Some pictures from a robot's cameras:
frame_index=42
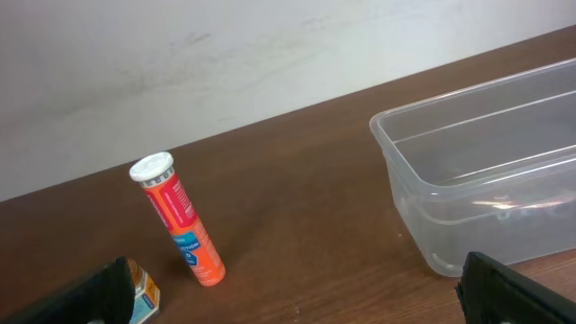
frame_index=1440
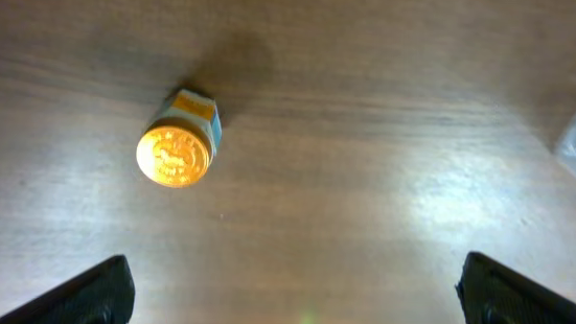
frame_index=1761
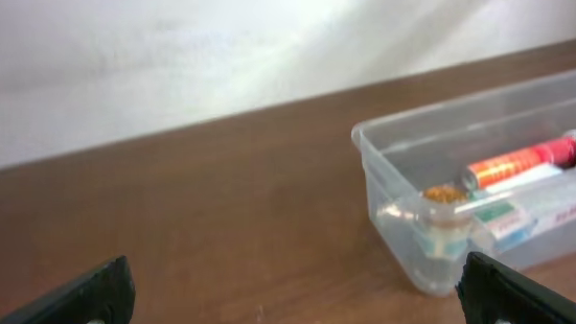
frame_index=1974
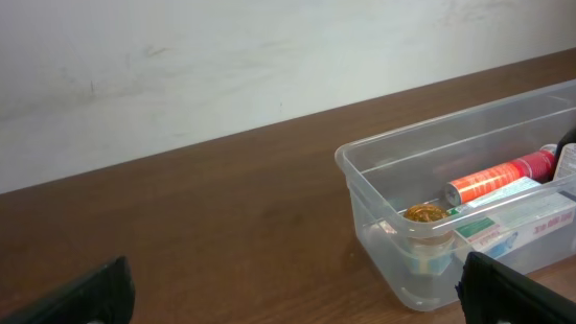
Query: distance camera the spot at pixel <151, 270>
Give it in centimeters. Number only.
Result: 36.4
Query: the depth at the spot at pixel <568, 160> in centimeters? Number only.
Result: 31.9
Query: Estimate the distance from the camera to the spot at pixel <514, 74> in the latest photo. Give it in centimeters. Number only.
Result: 66.3
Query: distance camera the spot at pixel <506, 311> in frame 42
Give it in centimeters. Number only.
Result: 7.4
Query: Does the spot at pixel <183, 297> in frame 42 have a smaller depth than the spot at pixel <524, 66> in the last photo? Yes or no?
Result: Yes
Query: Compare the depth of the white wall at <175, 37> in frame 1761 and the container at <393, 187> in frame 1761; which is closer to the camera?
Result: container
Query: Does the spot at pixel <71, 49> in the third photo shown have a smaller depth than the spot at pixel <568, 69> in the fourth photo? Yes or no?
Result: Yes
